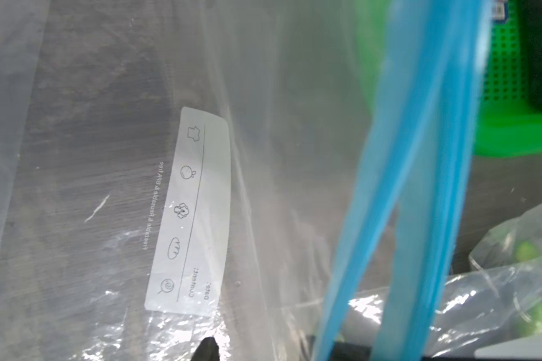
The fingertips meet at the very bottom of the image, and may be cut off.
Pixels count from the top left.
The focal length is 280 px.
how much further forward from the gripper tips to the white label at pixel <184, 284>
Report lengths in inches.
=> ~3.6 inches
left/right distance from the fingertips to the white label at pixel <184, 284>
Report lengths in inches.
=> 2.0 inches to the left
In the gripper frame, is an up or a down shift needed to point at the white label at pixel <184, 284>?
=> down
